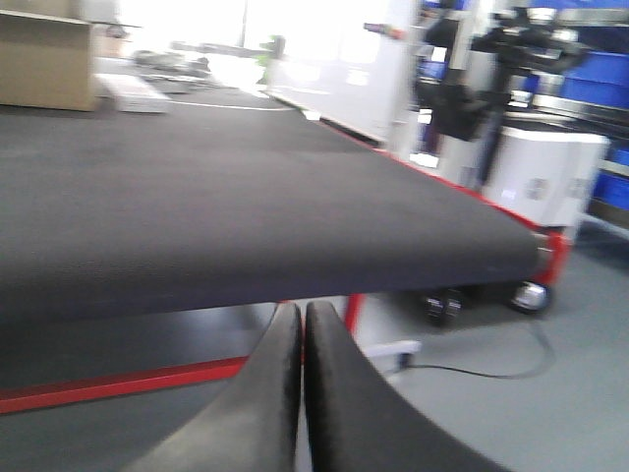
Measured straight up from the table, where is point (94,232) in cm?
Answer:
0.0 cm
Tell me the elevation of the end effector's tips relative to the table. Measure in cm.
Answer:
19.4 cm
